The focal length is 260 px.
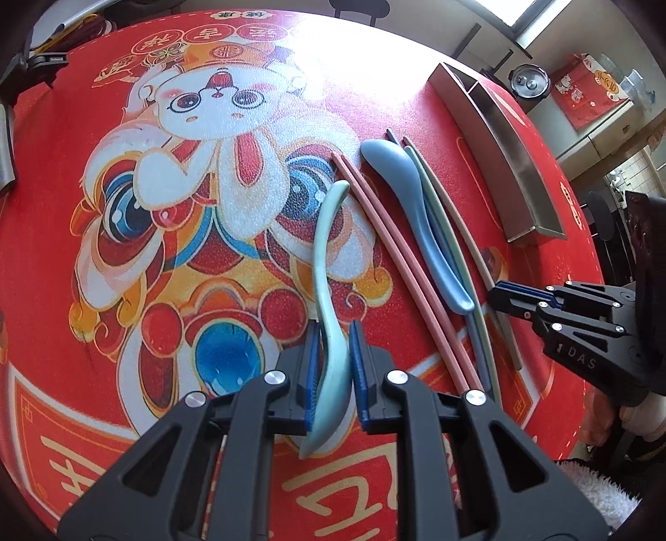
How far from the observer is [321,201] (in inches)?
6.21

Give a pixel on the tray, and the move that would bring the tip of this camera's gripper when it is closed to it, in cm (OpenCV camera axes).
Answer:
(500, 137), offset (23.8, -21.9, 14.3)

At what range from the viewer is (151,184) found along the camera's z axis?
125mm

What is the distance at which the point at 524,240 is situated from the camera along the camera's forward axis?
207mm

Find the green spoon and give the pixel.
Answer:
[320, 266]

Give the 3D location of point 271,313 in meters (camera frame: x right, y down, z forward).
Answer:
(-0.031, 0.024, 0.127)

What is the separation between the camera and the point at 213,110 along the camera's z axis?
0.157m

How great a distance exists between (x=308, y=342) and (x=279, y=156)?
4.87 inches

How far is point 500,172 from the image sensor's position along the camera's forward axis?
20.7 cm

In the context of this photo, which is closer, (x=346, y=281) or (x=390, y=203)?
(x=346, y=281)

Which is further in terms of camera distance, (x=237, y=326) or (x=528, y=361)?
(x=528, y=361)

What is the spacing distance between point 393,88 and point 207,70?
0.206 m

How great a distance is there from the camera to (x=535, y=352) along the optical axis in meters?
0.183

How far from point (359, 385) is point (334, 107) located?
21.5cm

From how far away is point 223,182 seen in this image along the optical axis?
142mm

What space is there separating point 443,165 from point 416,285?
13.5 cm

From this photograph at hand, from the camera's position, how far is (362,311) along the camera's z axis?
143 mm

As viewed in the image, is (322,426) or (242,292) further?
(242,292)

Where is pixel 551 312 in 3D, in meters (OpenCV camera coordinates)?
(0.139, 0.029, 0.117)
